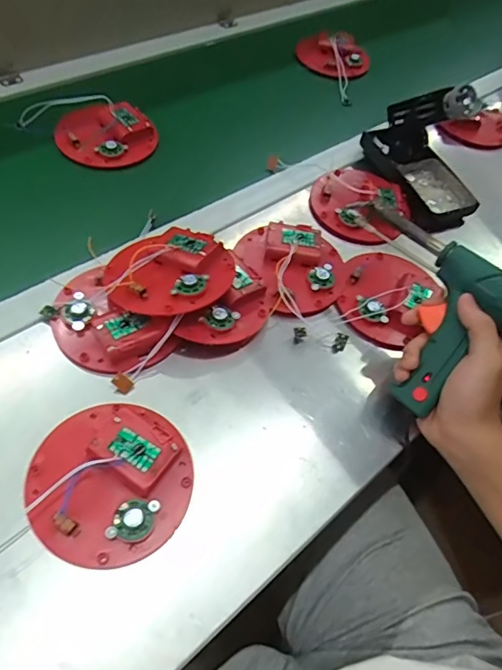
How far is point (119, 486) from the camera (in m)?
0.354
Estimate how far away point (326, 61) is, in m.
0.799
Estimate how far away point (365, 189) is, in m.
0.572
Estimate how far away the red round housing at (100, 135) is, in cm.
60.6
